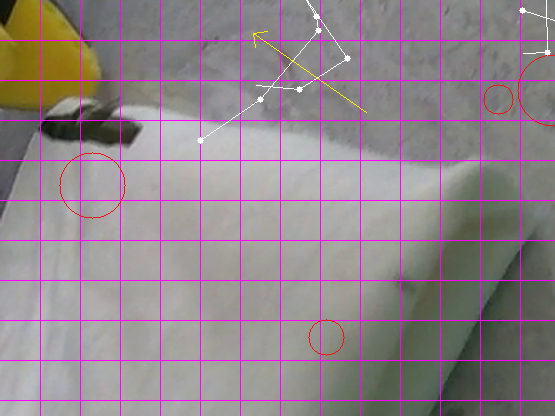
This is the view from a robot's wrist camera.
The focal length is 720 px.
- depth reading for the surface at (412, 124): 14.8 centimeters
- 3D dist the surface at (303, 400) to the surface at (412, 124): 6.6 centimeters
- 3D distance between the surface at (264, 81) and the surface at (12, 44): 10.9 centimeters
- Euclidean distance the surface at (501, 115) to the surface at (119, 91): 22.1 centimeters
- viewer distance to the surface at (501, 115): 12.9 centimeters
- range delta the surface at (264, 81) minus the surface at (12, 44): -5.4 centimeters
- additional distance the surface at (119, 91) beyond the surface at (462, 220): 20.9 centimeters
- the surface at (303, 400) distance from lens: 11.0 centimeters
